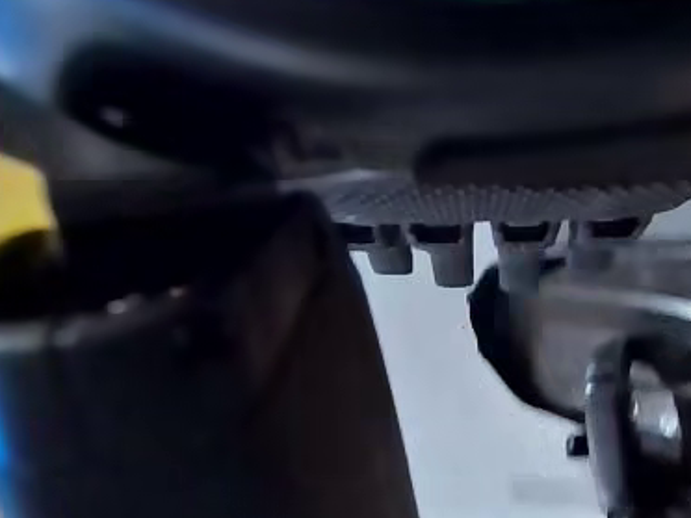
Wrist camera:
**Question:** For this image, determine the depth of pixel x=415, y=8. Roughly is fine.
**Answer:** approximately 5 centimeters

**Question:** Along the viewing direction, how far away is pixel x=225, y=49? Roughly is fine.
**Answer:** approximately 6 centimeters

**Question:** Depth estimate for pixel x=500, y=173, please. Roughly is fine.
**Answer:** approximately 7 centimeters

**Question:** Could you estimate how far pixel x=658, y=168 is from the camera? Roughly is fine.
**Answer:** approximately 6 centimeters

